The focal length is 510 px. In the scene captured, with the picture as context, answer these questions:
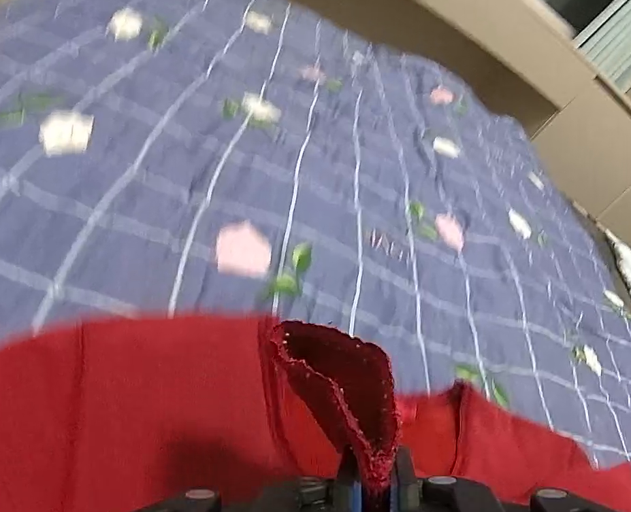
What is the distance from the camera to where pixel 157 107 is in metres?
0.428

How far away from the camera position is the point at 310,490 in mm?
99

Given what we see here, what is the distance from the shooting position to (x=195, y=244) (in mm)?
333

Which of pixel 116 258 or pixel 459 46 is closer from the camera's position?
pixel 116 258

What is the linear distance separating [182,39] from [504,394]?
0.522 metres

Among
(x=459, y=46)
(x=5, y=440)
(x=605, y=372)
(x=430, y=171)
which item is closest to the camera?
(x=5, y=440)

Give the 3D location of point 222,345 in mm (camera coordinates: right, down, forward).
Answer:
(-48, 45, 257)

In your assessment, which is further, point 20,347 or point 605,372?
point 605,372

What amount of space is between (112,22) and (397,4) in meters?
1.176

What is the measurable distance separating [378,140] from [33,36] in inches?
17.12

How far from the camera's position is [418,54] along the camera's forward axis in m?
1.557

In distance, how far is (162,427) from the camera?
213 millimetres

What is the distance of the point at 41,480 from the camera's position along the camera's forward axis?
16.8 cm

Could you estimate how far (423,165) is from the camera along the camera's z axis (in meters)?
0.669

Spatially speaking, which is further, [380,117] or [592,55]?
[592,55]

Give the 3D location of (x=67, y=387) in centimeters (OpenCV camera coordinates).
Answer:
(-11.4, 5.4, 20.4)

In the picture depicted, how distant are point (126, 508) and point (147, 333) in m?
0.089

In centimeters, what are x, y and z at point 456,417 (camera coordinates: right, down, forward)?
(10.0, 11.4, 34.0)

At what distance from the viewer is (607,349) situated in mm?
581

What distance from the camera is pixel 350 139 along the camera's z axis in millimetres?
601

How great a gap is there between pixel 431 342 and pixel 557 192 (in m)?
0.713

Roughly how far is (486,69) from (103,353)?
1632mm

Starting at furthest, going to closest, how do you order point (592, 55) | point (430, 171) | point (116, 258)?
point (592, 55)
point (430, 171)
point (116, 258)
